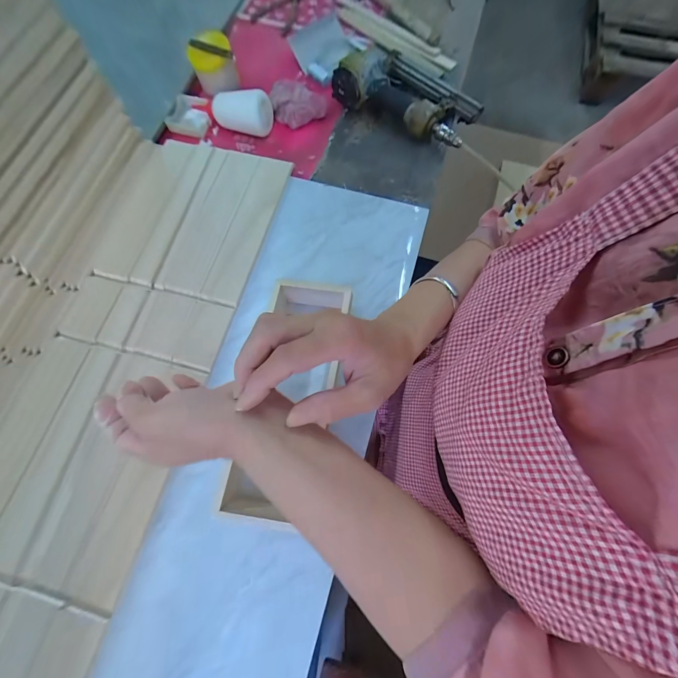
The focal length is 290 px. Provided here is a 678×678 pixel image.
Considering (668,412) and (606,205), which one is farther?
(606,205)

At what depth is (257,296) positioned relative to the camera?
437mm

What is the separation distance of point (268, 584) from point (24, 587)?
0.899ft

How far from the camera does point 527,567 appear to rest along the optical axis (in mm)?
149

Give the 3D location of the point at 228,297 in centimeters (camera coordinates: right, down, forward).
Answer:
(-16.2, -6.1, 43.1)

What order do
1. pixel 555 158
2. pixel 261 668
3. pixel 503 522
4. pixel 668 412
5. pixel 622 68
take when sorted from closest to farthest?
pixel 668 412 → pixel 503 522 → pixel 555 158 → pixel 261 668 → pixel 622 68

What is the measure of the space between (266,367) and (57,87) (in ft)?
1.656

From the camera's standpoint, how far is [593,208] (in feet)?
0.593

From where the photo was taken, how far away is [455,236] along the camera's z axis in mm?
919

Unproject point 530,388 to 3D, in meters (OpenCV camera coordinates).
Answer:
(0.098, 0.025, 0.149)

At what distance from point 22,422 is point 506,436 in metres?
0.546

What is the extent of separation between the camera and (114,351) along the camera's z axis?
410mm

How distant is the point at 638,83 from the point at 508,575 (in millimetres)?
2221

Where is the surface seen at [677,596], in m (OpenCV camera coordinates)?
(0.116, 0.088, 0.100)

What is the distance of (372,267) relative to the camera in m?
0.447

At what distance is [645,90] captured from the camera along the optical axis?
0.194m

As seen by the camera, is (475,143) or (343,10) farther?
(475,143)

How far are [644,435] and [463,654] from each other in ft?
0.523

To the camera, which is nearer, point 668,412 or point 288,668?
point 668,412

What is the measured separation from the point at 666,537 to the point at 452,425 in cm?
11.0

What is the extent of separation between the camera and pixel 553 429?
0.134m

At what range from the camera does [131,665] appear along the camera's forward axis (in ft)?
1.030

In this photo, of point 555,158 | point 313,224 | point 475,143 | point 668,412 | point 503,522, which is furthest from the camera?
point 475,143
